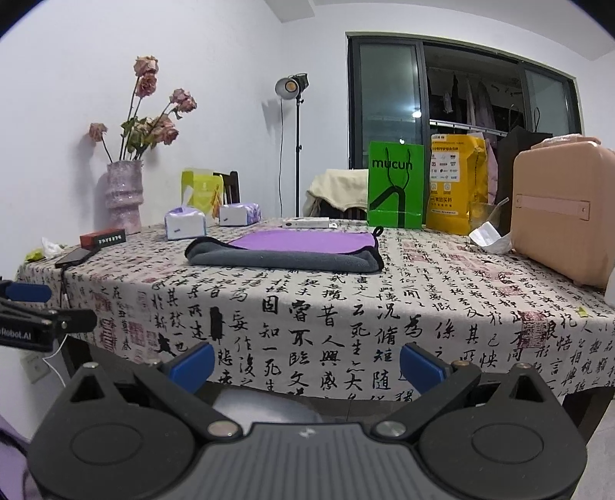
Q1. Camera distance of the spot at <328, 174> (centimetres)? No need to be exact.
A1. 166 cm

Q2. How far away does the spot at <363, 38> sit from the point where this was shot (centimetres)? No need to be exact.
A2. 180 cm

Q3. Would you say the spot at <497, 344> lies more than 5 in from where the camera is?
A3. Yep

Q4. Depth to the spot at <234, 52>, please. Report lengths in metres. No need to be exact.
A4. 1.31 m

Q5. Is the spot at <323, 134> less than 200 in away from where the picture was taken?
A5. Yep

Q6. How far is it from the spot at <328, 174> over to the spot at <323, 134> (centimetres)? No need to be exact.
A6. 65 cm

